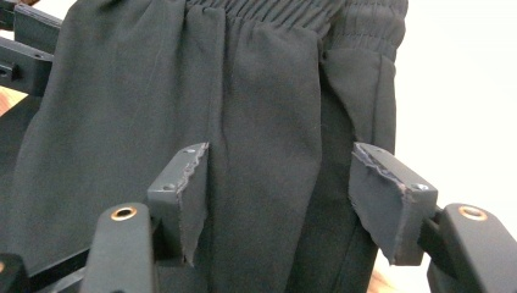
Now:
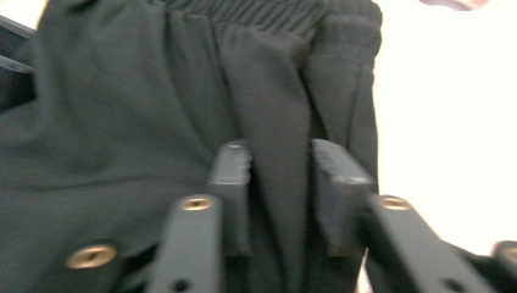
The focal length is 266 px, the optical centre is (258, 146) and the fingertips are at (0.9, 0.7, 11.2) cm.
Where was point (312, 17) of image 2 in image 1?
[328, 12]
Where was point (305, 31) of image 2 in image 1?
[320, 26]
